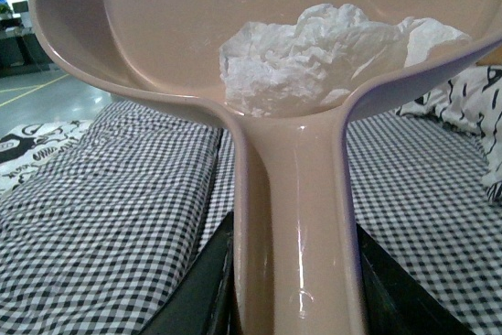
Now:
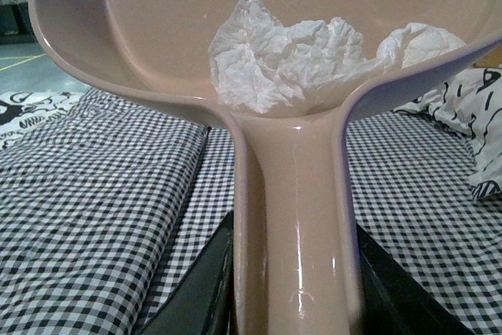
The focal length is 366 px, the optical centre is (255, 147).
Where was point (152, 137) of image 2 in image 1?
[163, 161]
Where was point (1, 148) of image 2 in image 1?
[17, 183]
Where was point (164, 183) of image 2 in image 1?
[179, 207]
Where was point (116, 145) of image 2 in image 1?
[129, 172]
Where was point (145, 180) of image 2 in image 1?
[161, 206]
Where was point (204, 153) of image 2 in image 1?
[215, 172]
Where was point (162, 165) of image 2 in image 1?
[175, 188]
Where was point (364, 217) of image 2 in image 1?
[380, 226]
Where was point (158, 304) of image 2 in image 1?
hidden
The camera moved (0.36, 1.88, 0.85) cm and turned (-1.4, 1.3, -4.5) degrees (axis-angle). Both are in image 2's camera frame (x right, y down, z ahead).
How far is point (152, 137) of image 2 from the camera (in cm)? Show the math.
Match in image 1: (163, 161)
Lens distortion: small
Corrected for the turn = (163, 161) rotated by (1.4, -1.3, 4.5) degrees = (154, 144)
Shift in y = 144 − 137 = 7 px, too small to triangulate
Depth ≈ 95.8 cm
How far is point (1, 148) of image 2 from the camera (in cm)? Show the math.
Match in image 1: (17, 183)
Lens distortion: small
Corrected for the turn = (17, 183) rotated by (1.4, -1.3, 4.5) degrees = (4, 155)
Shift in y = 155 − 148 = 7 px, too small to triangulate
Depth ≈ 106.9 cm
